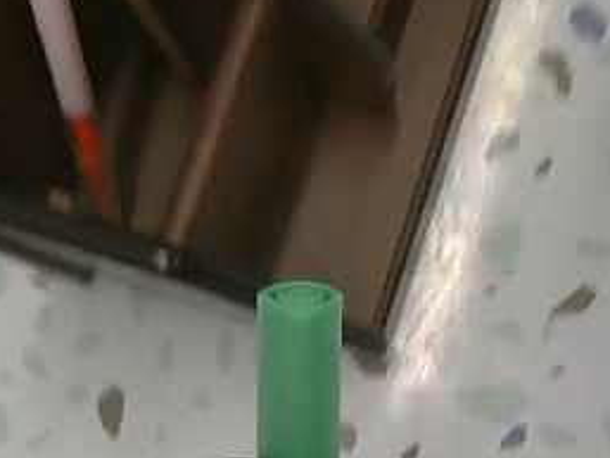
What's the depth to pixel 544,24? Roughly is fine. Around 36cm.
How much distance lies between pixel 70,428 and pixel 226,8, point to point? Roughly is fine. Around 18cm.
distance from pixel 84,357 to pixel 269,179? Roughly is fine. Around 12cm.
is the camera less than 70cm away from pixel 84,357 Yep.
From the camera's point of view, which is nearer: pixel 226,8 or pixel 423,164? Pixel 226,8.
